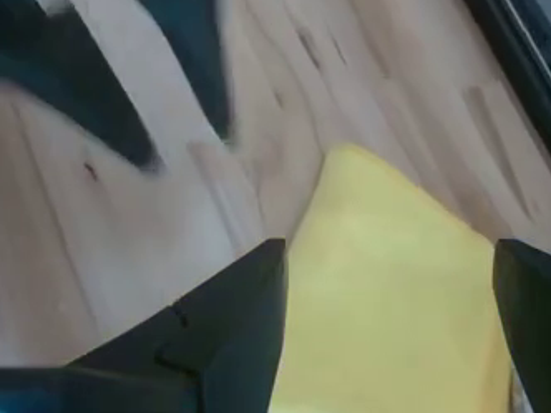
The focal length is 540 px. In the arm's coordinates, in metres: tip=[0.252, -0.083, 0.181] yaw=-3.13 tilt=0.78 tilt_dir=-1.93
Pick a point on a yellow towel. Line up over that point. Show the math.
Yellow towel: pixel (395, 364)
Spot straight below the gripper: (231, 323)
Error right in the picture ≈ 0.086 m
Error up in the picture ≈ -0.020 m
Picture right, in the arm's axes = (cos(yaw), sin(yaw)) = (cos(-3.13), sin(-3.13)) = (-1.000, -0.012)
Picture up, in the arm's axes = (-sin(yaw), cos(yaw)) = (0.012, -1.000)
Move = error right * picture right + error up * picture up = 0.086 * (-1.000, -0.012) + (-0.020) * (0.012, -1.000) = (-0.086, 0.019) m
New position = tip + move = (0.252, -0.083) + (-0.086, 0.019) = (0.166, -0.064) m
Distance to move = sqrt((-0.086)^2 + 0.019^2) = 0.088 m
Lined up before moving (within 0.02 m)? 0.088 >= 0.02, so no
